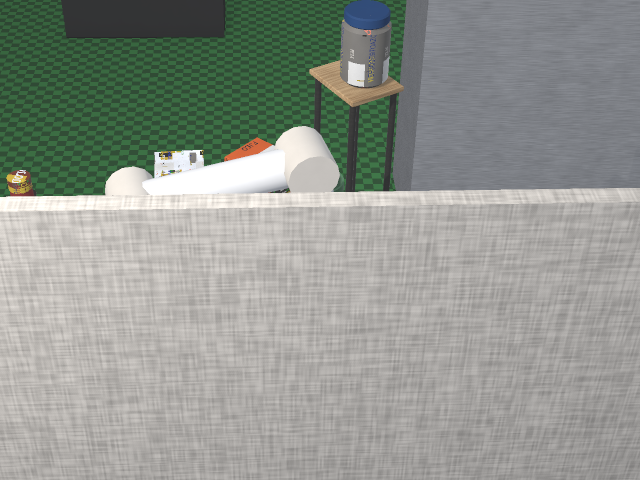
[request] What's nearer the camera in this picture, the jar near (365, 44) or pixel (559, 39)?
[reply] the jar near (365, 44)
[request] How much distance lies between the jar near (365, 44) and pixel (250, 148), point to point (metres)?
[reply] 0.25 m
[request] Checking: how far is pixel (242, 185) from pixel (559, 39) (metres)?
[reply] 1.38 m
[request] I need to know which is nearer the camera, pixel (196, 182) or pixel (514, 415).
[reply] pixel (514, 415)
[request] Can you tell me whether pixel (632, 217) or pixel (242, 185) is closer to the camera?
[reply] pixel (632, 217)
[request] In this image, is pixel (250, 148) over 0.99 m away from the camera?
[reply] yes
